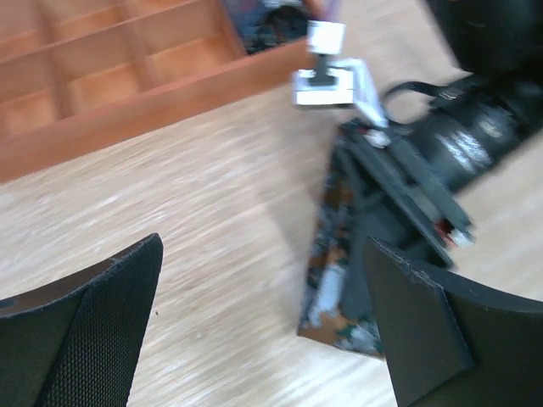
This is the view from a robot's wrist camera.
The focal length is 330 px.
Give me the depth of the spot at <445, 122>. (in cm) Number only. 20.0
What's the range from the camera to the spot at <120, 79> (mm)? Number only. 341
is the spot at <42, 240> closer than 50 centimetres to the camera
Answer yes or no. Yes.
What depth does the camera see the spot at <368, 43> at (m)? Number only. 0.358
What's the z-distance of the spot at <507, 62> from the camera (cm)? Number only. 17.8
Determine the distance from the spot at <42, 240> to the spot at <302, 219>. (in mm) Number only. 232
